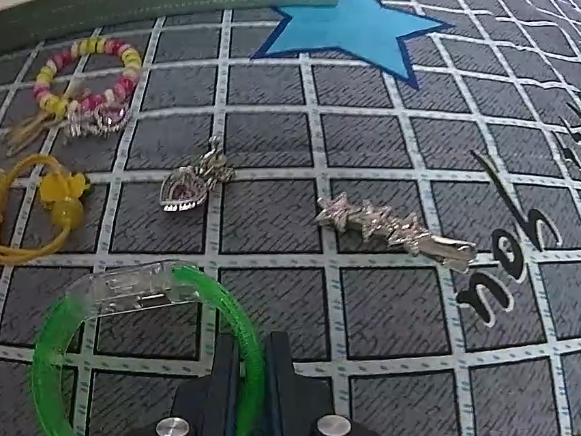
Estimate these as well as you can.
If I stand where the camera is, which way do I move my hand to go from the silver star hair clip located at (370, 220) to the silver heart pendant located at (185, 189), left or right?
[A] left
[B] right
[A]
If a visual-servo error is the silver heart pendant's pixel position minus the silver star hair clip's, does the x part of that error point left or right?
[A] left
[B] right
[A]
